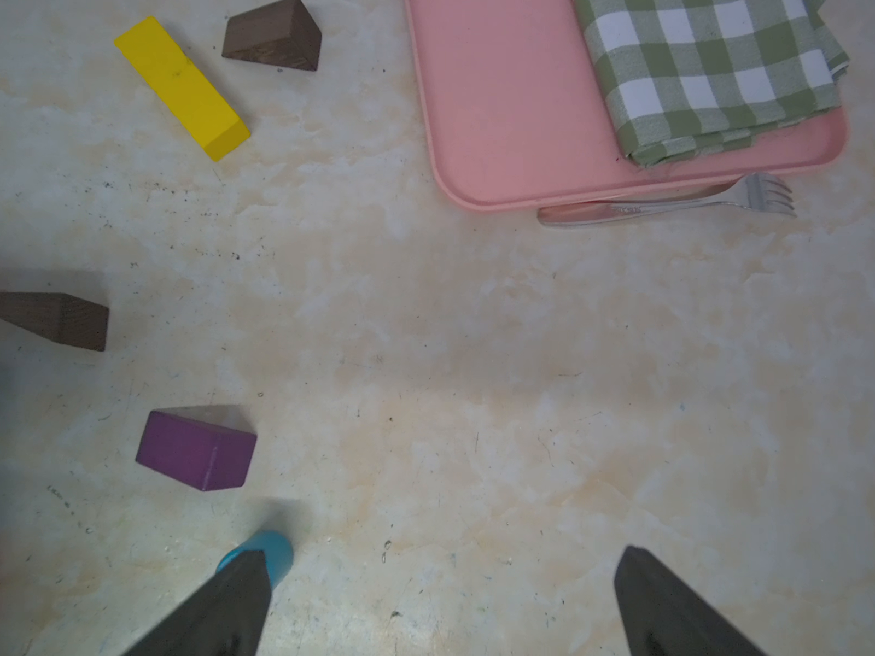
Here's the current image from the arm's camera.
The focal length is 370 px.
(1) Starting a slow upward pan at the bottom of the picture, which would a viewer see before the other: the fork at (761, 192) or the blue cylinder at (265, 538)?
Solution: The blue cylinder
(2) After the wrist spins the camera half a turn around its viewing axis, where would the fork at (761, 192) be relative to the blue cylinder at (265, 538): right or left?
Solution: Left
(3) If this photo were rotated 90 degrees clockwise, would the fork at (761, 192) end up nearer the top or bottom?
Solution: Bottom
